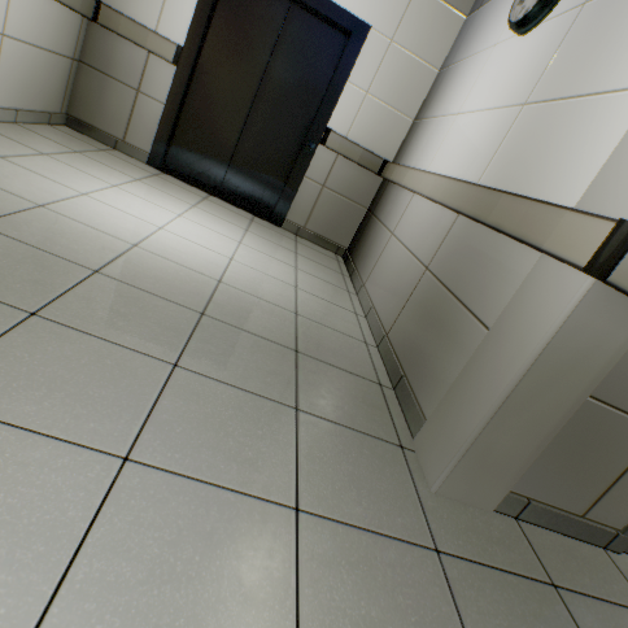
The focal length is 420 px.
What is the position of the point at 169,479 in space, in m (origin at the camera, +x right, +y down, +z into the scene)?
(-0.39, 0.45, 1.13)

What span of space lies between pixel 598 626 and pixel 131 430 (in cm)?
166

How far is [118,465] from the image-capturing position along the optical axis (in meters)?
1.10

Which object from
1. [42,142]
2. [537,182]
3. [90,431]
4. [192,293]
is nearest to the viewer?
[90,431]

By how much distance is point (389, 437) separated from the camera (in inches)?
71.1

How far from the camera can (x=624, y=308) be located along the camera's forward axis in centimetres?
131

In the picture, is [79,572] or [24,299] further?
[24,299]

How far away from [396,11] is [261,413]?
4135 mm

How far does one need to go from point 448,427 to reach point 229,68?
407 centimetres

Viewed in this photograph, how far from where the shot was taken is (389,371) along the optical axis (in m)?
2.39

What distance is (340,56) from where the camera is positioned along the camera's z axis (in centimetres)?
417

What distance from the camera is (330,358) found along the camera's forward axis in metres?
2.25

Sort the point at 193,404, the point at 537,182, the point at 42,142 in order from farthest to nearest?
1. the point at 42,142
2. the point at 537,182
3. the point at 193,404

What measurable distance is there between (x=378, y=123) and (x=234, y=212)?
5.74 feet

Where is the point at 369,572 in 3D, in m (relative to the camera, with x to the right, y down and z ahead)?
(0.16, 0.72, 1.14)

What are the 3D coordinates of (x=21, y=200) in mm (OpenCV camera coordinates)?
(-1526, -592, 2259)

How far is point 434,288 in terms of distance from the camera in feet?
7.62

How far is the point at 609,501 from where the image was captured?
5.56ft

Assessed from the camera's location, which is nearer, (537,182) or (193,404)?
(193,404)

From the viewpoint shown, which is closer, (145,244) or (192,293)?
(192,293)

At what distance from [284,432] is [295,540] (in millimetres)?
435

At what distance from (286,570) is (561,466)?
1201 mm

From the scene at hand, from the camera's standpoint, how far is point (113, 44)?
399 centimetres
